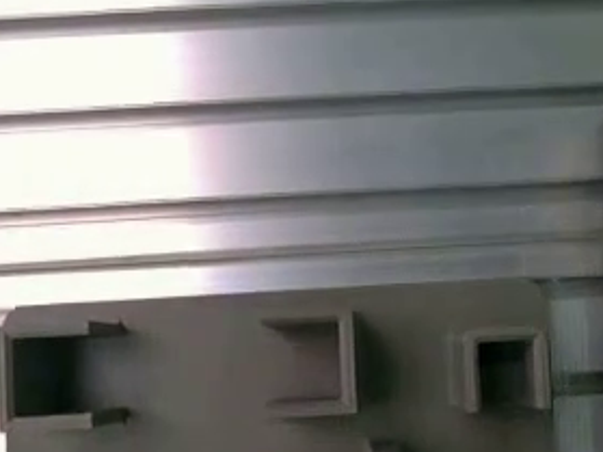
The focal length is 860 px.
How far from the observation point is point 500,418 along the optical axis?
332mm

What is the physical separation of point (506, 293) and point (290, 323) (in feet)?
0.301

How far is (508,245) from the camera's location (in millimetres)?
347

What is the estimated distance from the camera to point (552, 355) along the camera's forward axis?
1.113 ft

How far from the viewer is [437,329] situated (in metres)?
0.339

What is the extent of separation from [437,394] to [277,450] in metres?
0.067

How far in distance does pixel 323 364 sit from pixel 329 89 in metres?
0.112

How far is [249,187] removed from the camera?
35.8cm

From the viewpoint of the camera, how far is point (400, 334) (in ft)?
1.117

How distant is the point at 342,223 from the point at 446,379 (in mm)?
76

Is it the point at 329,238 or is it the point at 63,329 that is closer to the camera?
the point at 63,329

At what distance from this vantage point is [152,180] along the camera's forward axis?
14.22 inches

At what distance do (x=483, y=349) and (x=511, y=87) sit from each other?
111 millimetres

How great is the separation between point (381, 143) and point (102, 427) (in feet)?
0.525

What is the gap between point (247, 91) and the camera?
363 millimetres

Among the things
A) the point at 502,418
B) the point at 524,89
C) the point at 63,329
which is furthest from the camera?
the point at 524,89

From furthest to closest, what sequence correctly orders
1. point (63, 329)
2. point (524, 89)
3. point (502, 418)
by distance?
point (524, 89) > point (502, 418) > point (63, 329)

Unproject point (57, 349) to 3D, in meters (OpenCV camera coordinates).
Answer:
(-0.096, 0.049, 0.346)

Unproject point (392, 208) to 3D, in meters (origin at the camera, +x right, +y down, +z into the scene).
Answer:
(0.038, -0.007, 0.353)

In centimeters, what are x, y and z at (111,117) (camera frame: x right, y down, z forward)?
(-7.6, -4.3, 36.6)

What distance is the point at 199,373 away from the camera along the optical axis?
0.343 m

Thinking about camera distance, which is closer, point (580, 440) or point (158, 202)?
point (580, 440)

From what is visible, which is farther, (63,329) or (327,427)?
(327,427)
